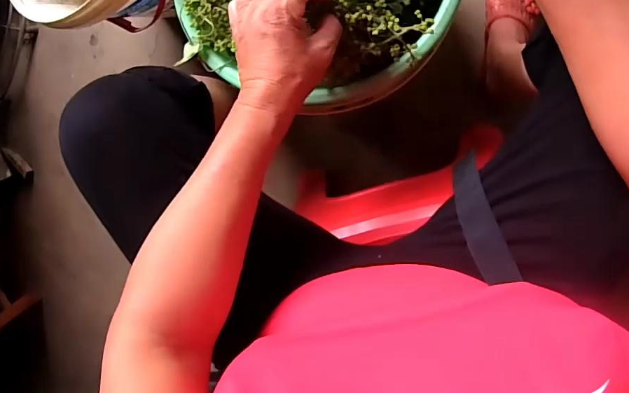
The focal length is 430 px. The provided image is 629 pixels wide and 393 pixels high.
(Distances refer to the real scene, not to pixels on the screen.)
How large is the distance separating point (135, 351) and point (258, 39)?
0.846 feet

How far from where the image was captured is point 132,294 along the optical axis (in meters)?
0.297

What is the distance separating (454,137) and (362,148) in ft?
0.578

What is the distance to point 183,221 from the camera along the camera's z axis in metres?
0.310

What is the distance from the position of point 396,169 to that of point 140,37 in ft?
1.990

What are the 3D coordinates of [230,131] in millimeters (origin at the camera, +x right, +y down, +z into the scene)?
(-70, -53, 346)

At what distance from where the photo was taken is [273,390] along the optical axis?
220 mm

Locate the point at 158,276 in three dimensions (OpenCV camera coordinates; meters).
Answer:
(-0.115, 0.058, 0.297)

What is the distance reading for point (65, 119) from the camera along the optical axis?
13.90 inches

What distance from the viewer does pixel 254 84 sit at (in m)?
0.338

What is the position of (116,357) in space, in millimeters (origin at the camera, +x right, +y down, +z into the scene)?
(-148, 117, 277)

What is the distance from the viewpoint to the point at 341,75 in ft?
1.409

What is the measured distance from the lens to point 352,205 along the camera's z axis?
0.574 m

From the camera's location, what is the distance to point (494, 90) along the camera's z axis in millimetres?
622

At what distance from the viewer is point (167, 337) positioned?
28.6 cm
